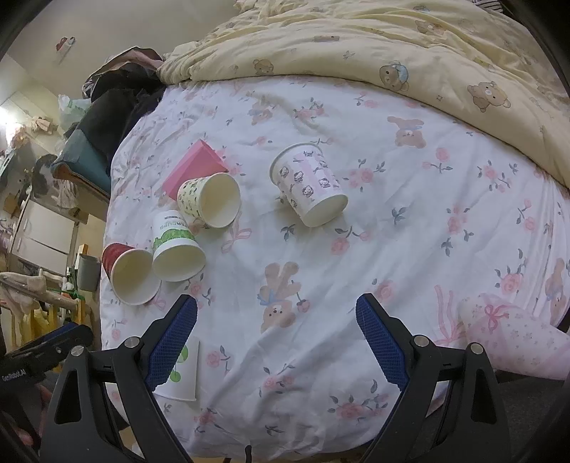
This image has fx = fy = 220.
Q: Estimate the camera's range to point (407, 339). Round it. Use a full sentence.
A: The camera is separated from point (407, 339) by 7cm.
Q: Is distance camera to point (361, 373) smaller than 30cm? Yes or no?
A: Yes
Q: Compute the depth of point (212, 411) in camera coordinates. Round it. Use a full sentence.
A: Point (212, 411) is at a depth of 18cm.
Q: Point (279, 205) vs point (307, 167): how much deeper into the scene is the first? Round it. Use a full sentence.
A: The extra depth of point (279, 205) over point (307, 167) is 7cm.
Q: How far would I have to move to get from point (212, 411) to point (361, 373) in a straight line? Round it. Use a full sentence.
A: The Euclidean distance from point (212, 411) to point (361, 373) measures 17cm.
Q: Could you estimate how far point (188, 390) is from the camera? Round it. Use a full sentence.
A: Point (188, 390) lies at roughly 21cm from the camera.
Q: depth from camera for point (350, 314)
Round it. Use a full sentence.
A: Point (350, 314) lies at roughly 19cm from the camera.
